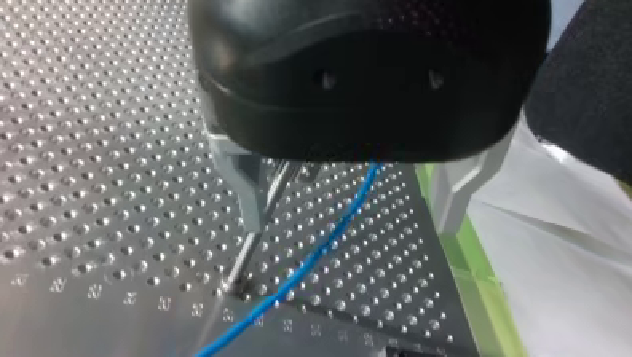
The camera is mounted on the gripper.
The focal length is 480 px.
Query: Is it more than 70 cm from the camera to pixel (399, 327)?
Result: no
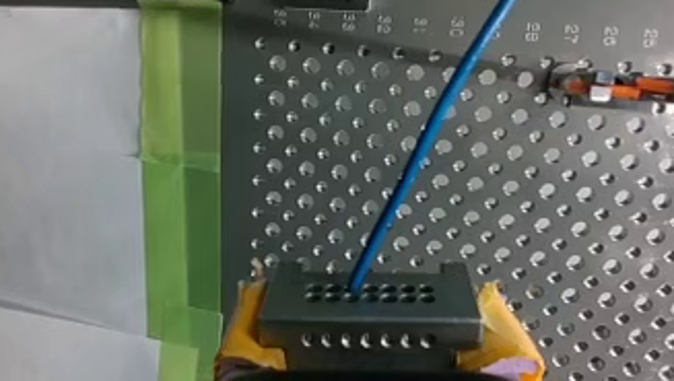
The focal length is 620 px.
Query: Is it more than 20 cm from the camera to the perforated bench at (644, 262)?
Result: yes
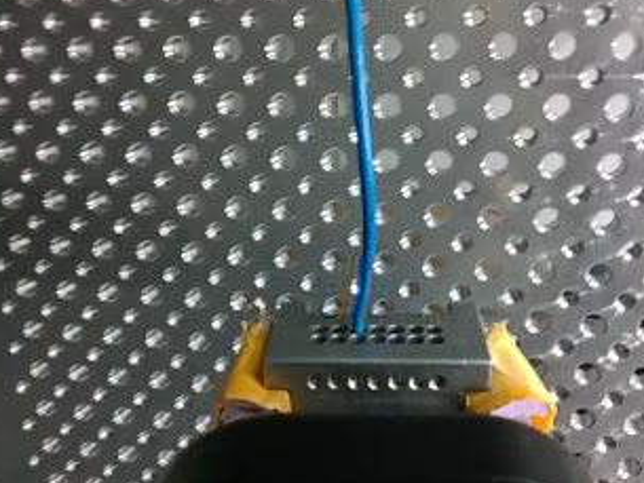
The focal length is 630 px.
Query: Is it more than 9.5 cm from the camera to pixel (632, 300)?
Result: yes
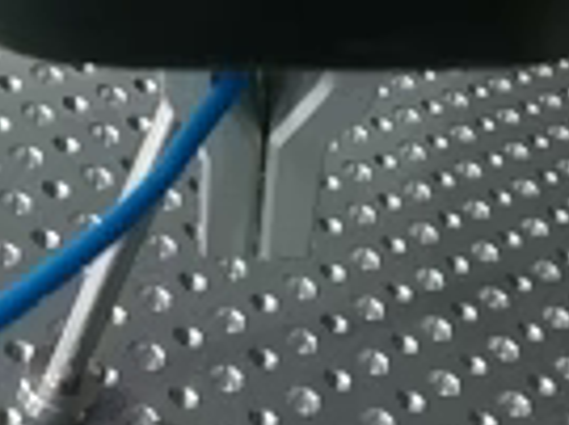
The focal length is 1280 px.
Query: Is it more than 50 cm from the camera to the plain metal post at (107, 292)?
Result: no
